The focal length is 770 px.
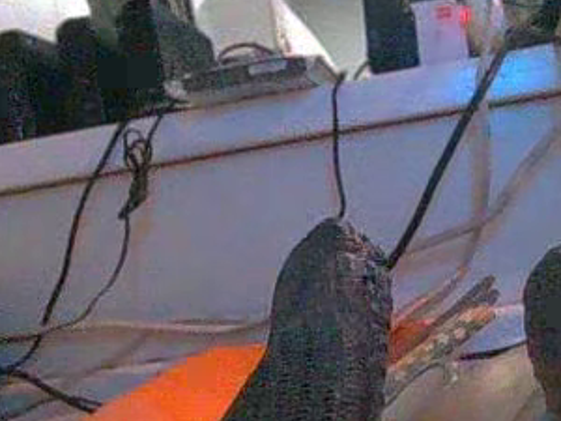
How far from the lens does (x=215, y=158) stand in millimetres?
621

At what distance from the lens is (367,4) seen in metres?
0.650

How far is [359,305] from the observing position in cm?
8.7

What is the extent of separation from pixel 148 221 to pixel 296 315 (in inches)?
22.13

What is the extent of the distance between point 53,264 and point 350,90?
28.3cm

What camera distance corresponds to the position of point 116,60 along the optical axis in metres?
0.697

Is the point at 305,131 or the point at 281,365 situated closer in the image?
the point at 281,365

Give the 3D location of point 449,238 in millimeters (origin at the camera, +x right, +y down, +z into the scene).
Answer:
(122, 21, 540)

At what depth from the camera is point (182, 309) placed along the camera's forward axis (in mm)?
629

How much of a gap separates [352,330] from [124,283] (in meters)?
0.578

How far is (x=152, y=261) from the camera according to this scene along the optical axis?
0.634 metres

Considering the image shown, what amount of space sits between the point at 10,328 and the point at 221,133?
24.3cm

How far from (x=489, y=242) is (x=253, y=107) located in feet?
0.692

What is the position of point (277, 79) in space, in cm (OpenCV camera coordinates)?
(-0.1, -9.4, 56.2)

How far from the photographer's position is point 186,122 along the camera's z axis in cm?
61.3

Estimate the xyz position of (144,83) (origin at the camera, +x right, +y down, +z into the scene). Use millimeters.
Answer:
(-113, -107, 677)

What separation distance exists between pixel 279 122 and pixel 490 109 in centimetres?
16.4

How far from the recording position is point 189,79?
570mm

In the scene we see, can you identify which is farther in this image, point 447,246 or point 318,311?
point 447,246

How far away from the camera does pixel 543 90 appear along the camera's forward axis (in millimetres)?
553

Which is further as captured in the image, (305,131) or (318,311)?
(305,131)
